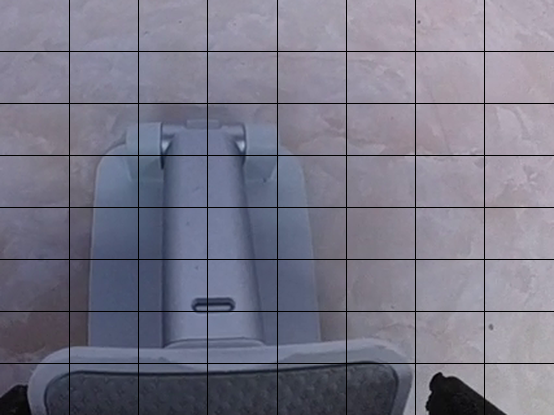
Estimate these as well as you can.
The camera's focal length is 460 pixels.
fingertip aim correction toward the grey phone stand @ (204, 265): left: 0.01 m and up: 0.03 m
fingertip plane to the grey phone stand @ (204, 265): 0.02 m
